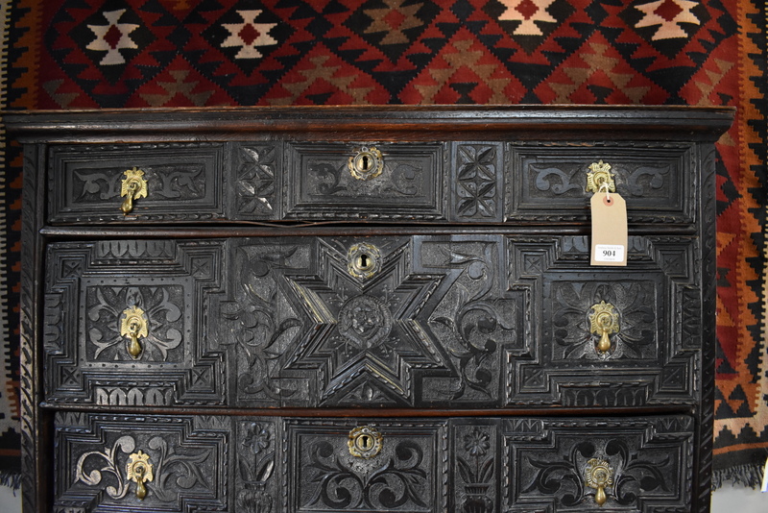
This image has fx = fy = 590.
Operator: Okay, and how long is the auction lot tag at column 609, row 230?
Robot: 9.8 cm
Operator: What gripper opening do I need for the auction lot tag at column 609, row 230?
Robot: 4.6 cm
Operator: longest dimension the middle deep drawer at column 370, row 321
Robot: 92.2 cm
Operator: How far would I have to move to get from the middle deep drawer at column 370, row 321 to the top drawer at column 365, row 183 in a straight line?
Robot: 19.5 cm
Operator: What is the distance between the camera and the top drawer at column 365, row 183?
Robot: 84.3 cm
